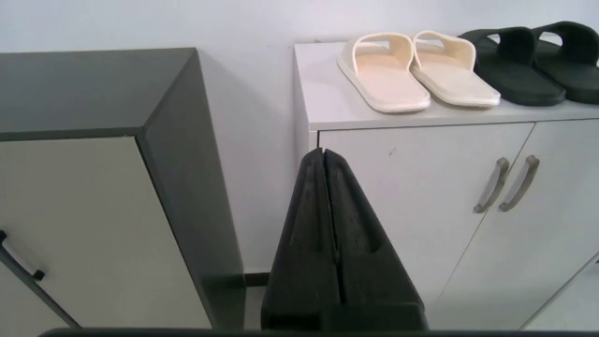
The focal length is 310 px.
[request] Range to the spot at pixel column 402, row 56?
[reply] 34.4cm or so.
